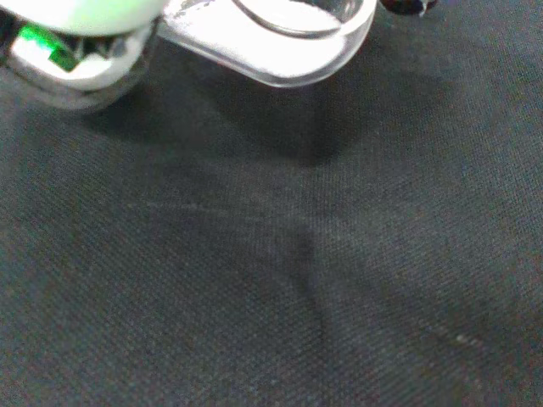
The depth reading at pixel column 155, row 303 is 9.0 centimetres.
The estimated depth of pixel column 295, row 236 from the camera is 10.2 centimetres.
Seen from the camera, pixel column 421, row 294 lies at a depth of 9.6 centimetres.
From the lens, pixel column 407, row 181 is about 11.4 centimetres away.
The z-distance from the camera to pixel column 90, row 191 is 10.5 centimetres.
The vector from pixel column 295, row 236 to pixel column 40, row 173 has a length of 5.4 centimetres.
